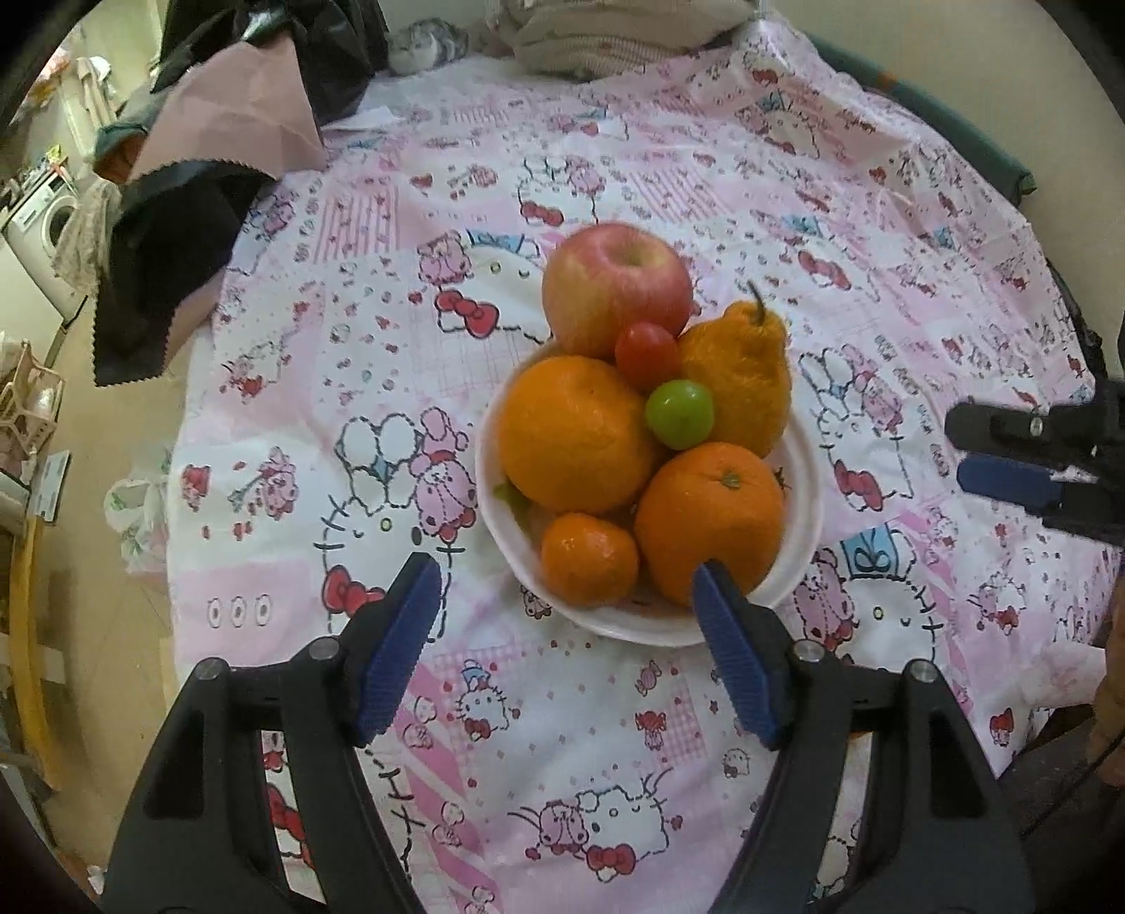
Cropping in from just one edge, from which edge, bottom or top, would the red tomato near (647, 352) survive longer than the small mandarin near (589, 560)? bottom
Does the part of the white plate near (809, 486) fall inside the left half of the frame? no
